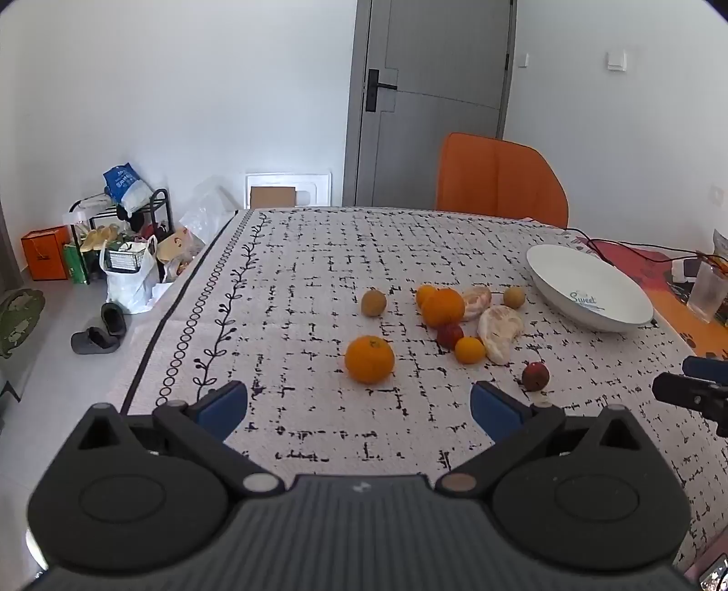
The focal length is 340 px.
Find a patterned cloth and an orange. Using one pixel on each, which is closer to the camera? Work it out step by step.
Patterned cloth: at (266, 313), depth ≈ 32.5 cm
Orange: at (370, 358), depth ≈ 25.0 cm
Compare the depths: 25.0 < 32.5
Answer: orange
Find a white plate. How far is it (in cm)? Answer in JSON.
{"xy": [590, 290], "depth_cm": 41.9}
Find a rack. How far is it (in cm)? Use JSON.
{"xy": [158, 202], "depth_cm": 154.0}
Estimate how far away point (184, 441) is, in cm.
6.8
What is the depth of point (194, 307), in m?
0.321
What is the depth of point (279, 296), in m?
0.348
